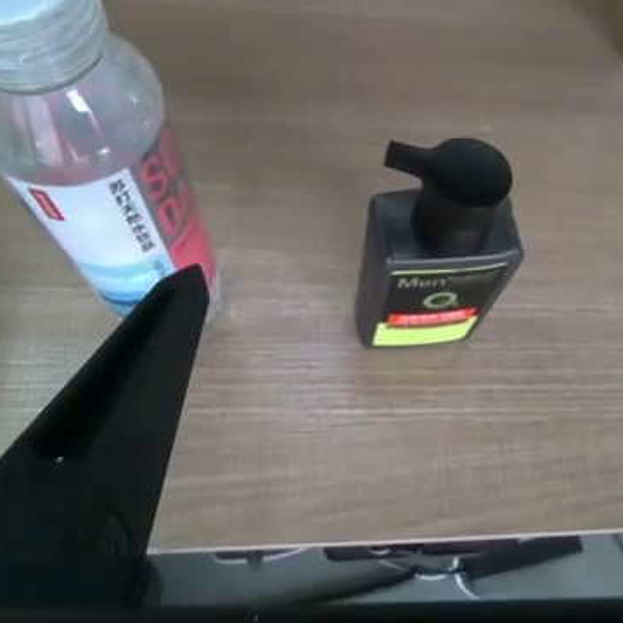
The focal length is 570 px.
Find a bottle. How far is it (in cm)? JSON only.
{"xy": [61, 101], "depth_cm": 14.8}
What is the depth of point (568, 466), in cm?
30.5
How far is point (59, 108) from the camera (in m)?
0.150
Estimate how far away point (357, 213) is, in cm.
35.1
